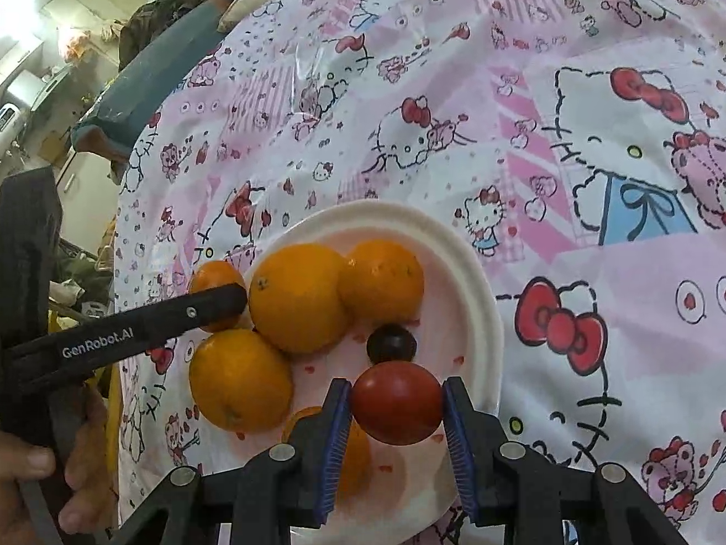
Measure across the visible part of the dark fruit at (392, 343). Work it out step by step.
Actual span ≈ 2.6 cm
Opposite edges: (366, 346), (416, 341)
Apparent span = √((416 - 366)² + (346 - 341)²) = 50 px
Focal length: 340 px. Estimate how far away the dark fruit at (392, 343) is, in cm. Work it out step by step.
Distance from the camera = focal length · actual span / apparent span = 340 · 2.6 / 50 = 17.7 cm
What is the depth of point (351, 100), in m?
0.247
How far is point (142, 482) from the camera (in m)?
0.223
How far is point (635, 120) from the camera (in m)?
0.136
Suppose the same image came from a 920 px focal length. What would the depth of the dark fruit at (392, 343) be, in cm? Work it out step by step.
Distance from the camera = focal length · actual span / apparent span = 920 · 2.6 / 50 = 47.8 cm
